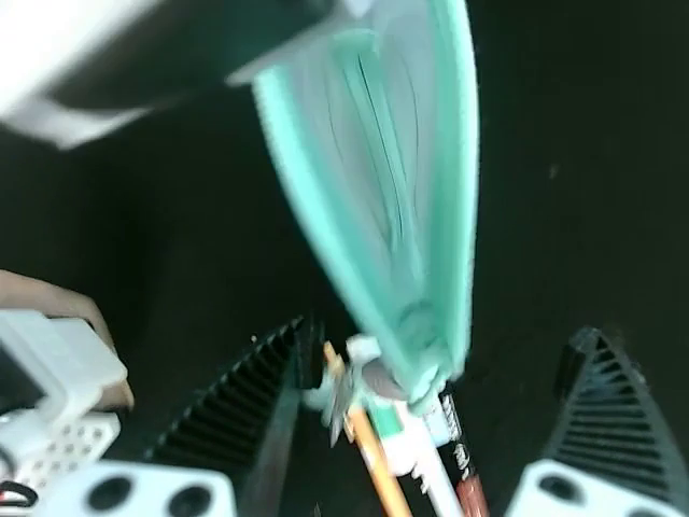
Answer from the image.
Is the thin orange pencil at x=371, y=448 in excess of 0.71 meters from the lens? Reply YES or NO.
NO
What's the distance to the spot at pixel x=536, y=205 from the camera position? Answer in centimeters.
Approx. 36.6 centimeters
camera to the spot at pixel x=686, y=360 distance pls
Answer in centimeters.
Approx. 35.6 centimeters
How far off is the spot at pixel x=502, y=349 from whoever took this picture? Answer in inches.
Approx. 13.3 inches
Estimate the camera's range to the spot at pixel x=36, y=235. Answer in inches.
Approx. 12.2 inches
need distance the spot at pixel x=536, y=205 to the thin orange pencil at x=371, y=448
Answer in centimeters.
Approx. 21.1 centimeters
